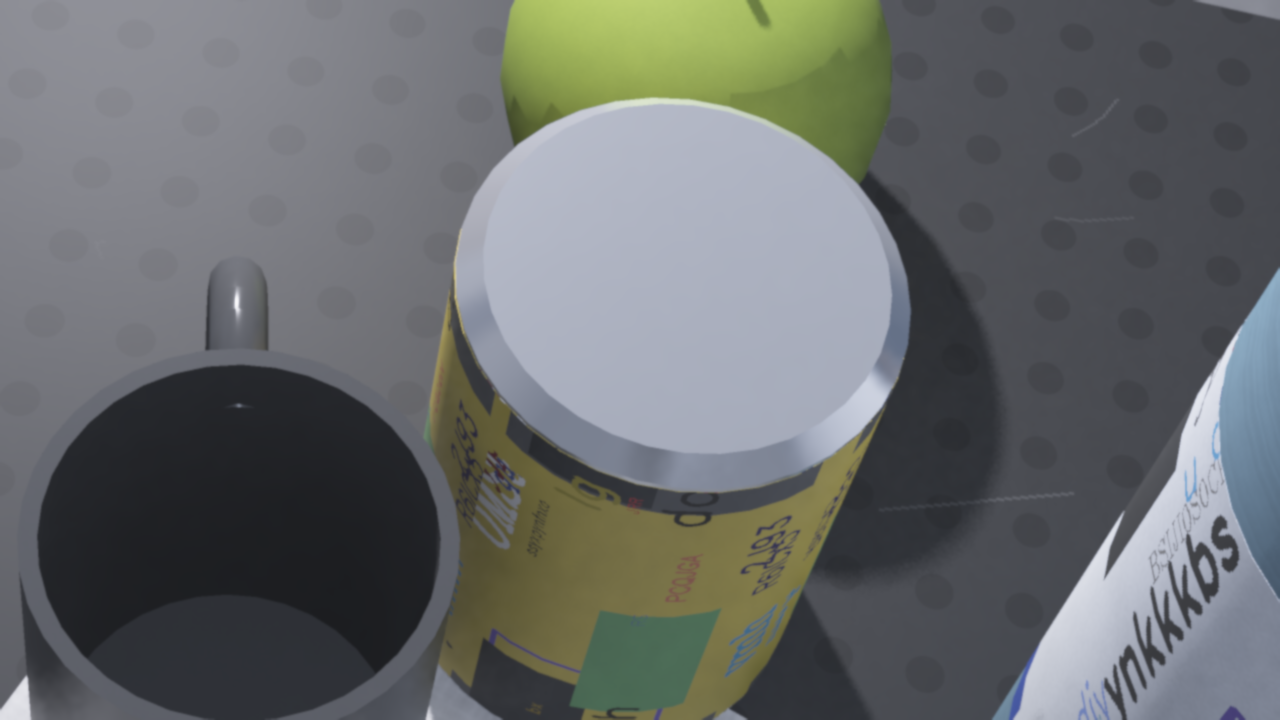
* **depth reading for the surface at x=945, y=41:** 0.627m.
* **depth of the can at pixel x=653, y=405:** 0.438m.
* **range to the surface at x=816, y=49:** 0.535m.
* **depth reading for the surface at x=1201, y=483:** 0.402m.
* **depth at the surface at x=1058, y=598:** 0.559m.
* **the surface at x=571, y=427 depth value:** 0.436m.
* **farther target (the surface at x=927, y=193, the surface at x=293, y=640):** The surface at x=927, y=193.
